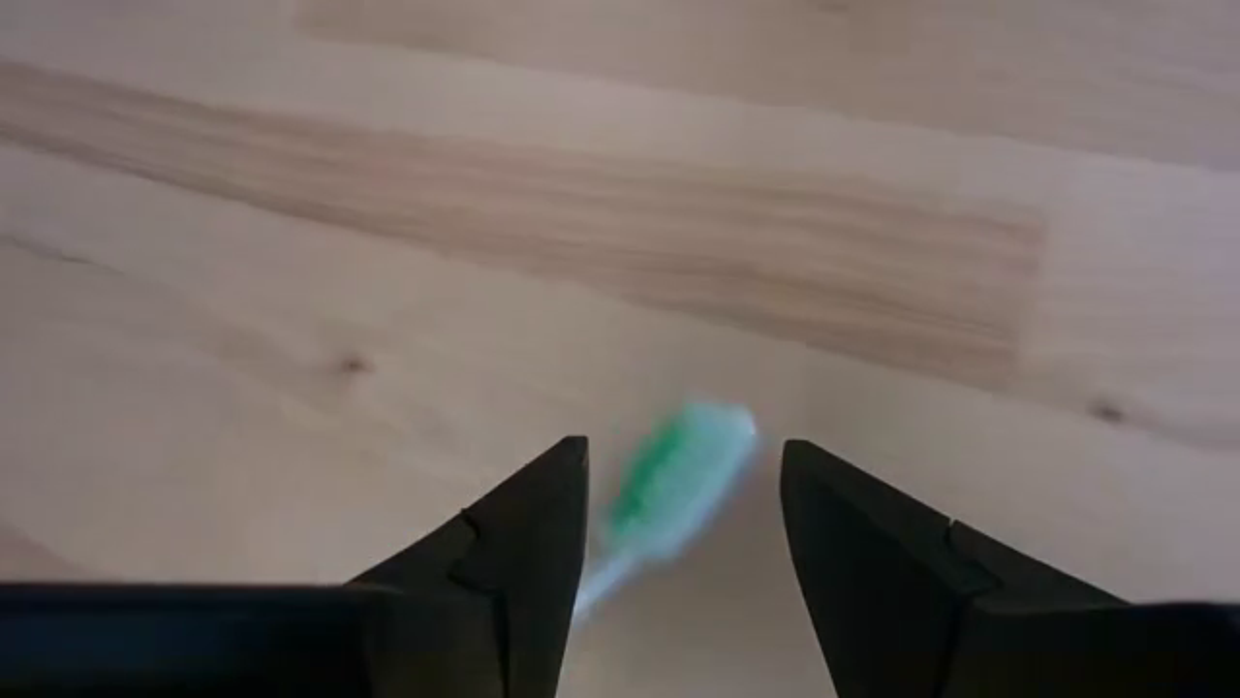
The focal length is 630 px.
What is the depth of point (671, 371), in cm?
12.6
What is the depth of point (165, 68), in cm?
18.2
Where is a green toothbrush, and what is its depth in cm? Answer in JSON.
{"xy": [669, 487], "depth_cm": 12.2}
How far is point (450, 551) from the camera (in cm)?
6.5
